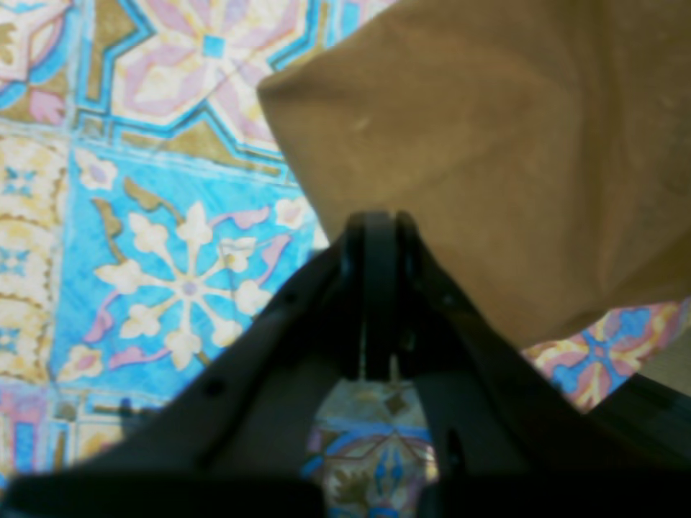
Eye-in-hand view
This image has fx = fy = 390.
[INFO] distance from camera to the surface at <591, 359>: 6.6 in
[INFO] distance from camera to the surface at <653, 131>: 6.3 in
[INFO] distance from camera to the surface at <651, 22>: 6.3 in
[INFO] distance from camera to the surface at <422, 181>: 6.2 in
[INFO] distance from camera to the surface at <43, 191>: 5.9 in
[INFO] distance from camera to the surface at <514, 62>: 6.0 in
[INFO] the surface at <350, 265> camera distance: 3.8 in
[INFO] line length the surface at <514, 62> to the surface at <43, 191>: 7.2 in
